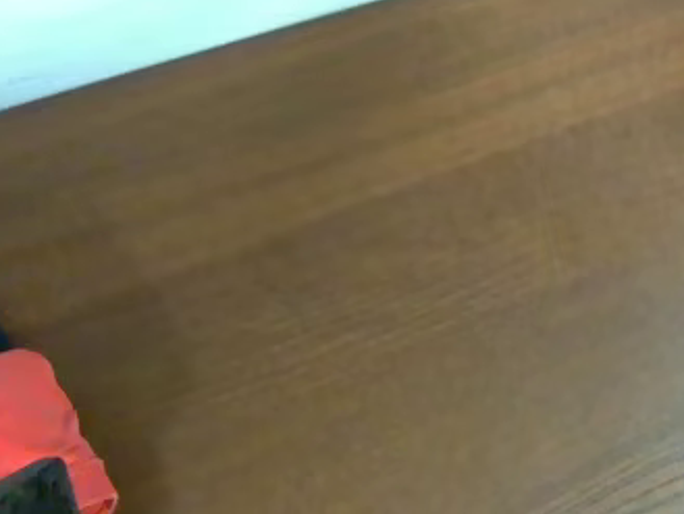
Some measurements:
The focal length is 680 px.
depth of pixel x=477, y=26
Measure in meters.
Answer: It's 0.517 m away.
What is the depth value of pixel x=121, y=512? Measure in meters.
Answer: It's 0.411 m away.
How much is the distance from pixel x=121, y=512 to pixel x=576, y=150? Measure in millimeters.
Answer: Roughly 391 mm in a straight line.
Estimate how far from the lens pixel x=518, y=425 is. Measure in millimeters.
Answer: Depth: 436 mm.
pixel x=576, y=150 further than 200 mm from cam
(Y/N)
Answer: Y
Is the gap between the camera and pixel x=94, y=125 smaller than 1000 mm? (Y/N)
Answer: Y
